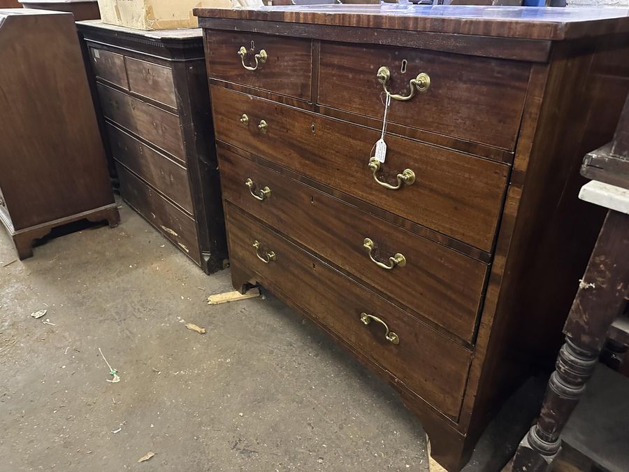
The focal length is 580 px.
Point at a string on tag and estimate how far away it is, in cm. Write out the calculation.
Position in the image: (381, 141)
Edges: (379, 161), (388, 92)
Size in pixels = sqrt((388 - 379)**2 + (161 - 92)**2) = 70 px
Actual size ~ 17.8 cm
Depth = focal length * actual size / size in pixels = 580 * 17.8 / 70 = 147.5 cm
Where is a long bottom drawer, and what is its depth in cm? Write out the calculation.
Position in the image: (353, 312)
Edges: (226, 216), (463, 390)
Size in pixels = sqrt((463 - 226)**2 + (390 - 216)**2) = 294 px
Actual size ~ 91.4 cm
Depth = focal length * actual size / size in pixels = 580 * 91.4 / 294 = 180.3 cm
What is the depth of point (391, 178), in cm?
150.3
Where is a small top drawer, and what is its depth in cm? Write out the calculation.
Position in the image: (444, 98)
Edges: (320, 71), (521, 107)
Size in pixels = sqrt((521 - 320)**2 + (107 - 71)**2) = 204 px
Actual size ~ 46.6 cm
Depth = focal length * actual size / size in pixels = 580 * 46.6 / 204 = 132.5 cm
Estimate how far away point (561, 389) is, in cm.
133.3
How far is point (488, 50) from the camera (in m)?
1.205
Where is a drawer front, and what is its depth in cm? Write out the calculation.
Position in the image: (347, 170)
Edges: (213, 105), (498, 210)
Size in pixels = sqrt((498 - 213)**2 + (210 - 105)**2) = 304 px
Actual size ~ 80.5 cm
Depth = focal length * actual size / size in pixels = 580 * 80.5 / 304 = 153.6 cm
